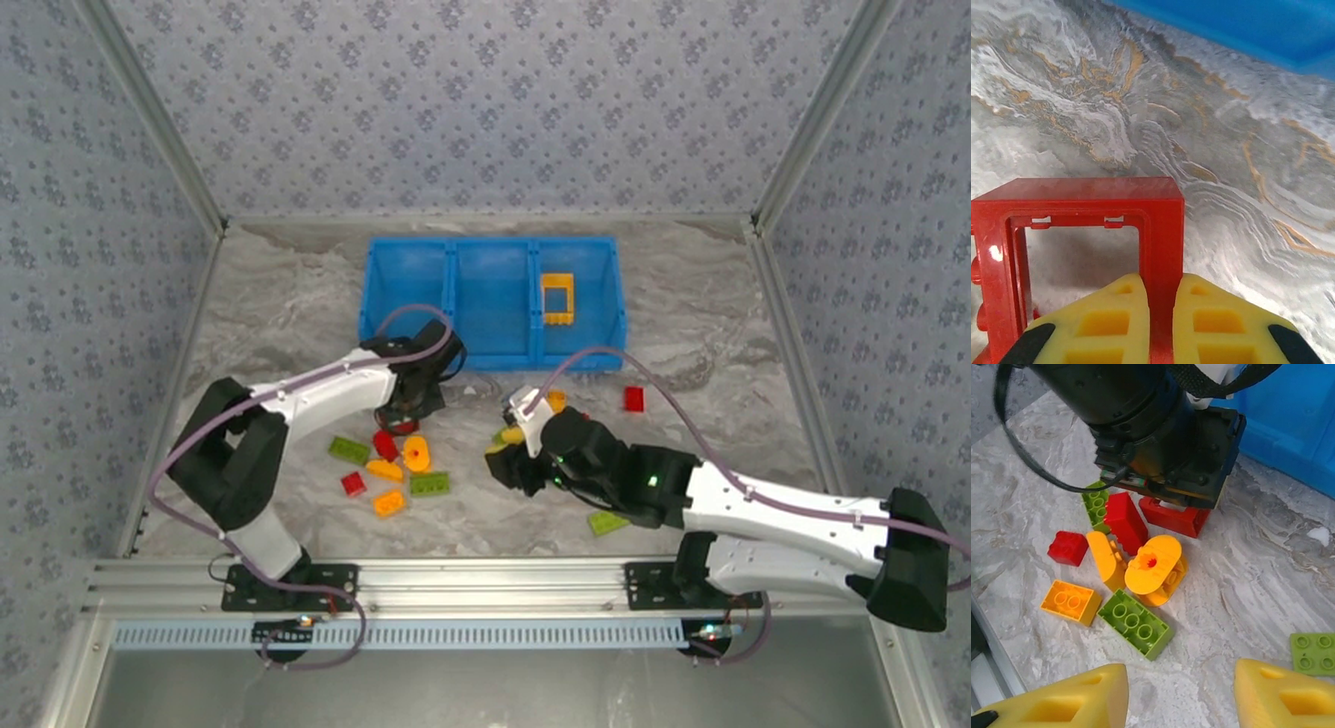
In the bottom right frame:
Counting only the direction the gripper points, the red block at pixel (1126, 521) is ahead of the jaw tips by 199 millimetres.
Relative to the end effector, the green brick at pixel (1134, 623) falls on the left.
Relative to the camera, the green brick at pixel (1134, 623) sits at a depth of 282 millimetres.
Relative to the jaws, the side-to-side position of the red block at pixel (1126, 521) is 45 millimetres left.
